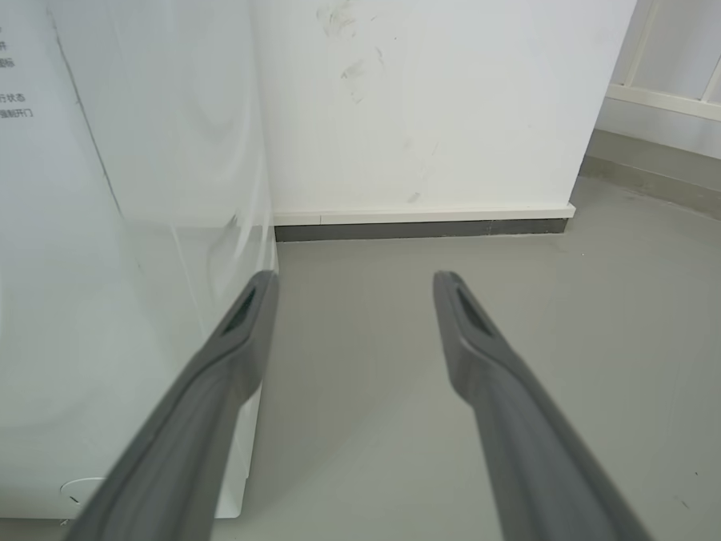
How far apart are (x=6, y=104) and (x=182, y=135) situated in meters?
0.143

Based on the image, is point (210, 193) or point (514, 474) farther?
point (210, 193)

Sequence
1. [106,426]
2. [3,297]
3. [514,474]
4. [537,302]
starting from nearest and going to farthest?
[514,474] → [3,297] → [106,426] → [537,302]

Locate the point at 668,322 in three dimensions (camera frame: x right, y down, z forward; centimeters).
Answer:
(59.0, 9.9, 75.6)

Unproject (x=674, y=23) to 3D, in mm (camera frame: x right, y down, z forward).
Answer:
(918, -720, 1107)

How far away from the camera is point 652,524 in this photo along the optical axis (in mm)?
470

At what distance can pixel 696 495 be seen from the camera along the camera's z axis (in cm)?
49.6

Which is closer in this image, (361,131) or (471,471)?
(471,471)

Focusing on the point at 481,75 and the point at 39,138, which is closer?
the point at 39,138

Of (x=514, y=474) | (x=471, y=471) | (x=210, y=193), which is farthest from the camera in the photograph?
(x=471, y=471)

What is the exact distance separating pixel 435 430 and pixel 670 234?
2.834 feet

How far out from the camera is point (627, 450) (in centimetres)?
54.9

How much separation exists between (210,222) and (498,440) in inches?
13.76

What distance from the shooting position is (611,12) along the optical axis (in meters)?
0.714

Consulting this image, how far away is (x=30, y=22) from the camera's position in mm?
144

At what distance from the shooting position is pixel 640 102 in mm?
1258

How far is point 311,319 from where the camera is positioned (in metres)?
0.751

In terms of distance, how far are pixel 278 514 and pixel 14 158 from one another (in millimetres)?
468

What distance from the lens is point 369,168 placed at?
0.860 m

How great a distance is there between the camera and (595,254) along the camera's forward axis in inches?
36.56

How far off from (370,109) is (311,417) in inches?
23.08

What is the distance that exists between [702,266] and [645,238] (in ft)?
0.440

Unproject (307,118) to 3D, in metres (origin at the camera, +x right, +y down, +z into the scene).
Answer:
(-0.108, -0.311, 0.791)
